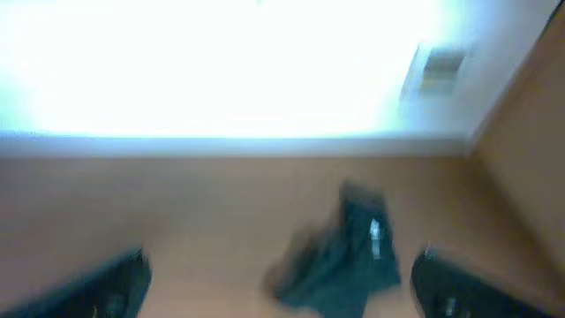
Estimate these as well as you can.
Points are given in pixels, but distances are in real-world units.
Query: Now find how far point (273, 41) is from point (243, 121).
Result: About 22.4 cm.
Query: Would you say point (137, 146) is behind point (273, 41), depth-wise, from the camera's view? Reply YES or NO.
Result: YES.
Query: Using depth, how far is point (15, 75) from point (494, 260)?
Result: About 108.1 cm.
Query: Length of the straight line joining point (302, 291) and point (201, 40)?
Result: About 52.0 cm.
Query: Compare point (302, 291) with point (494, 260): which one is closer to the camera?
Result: Point (302, 291).
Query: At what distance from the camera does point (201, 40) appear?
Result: About 60.0 cm.
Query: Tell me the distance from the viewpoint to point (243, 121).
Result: About 75.3 cm.
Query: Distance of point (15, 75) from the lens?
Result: About 63.7 cm.
